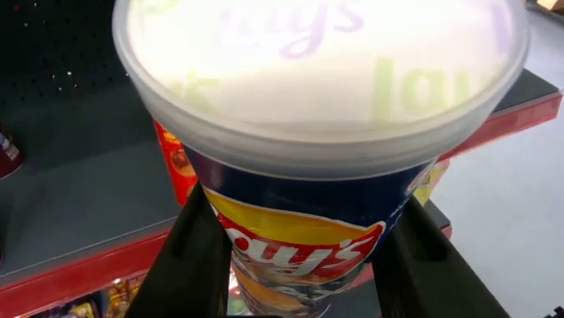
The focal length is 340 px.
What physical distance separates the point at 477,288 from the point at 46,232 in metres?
0.40

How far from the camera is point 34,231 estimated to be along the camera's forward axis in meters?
0.34

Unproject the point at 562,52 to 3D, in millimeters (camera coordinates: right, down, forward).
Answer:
(2177, -826, 2728)

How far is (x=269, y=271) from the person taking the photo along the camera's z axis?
0.08m

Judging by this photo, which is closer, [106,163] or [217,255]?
[217,255]

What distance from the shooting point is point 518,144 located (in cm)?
197.2

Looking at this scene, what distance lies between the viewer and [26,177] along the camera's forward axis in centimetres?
39.6

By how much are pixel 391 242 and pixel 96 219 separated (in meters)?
0.36

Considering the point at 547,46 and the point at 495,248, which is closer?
the point at 495,248

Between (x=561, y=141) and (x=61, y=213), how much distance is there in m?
2.50

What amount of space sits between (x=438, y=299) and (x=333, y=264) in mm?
22

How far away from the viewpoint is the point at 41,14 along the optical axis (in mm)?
430

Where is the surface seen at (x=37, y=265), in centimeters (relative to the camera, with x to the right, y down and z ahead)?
(-23.9, 10.4, 31.9)

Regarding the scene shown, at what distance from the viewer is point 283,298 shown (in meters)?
0.10

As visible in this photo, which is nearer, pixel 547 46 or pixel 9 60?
pixel 9 60

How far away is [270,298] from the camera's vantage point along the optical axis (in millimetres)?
101

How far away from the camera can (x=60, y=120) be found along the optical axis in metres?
0.47
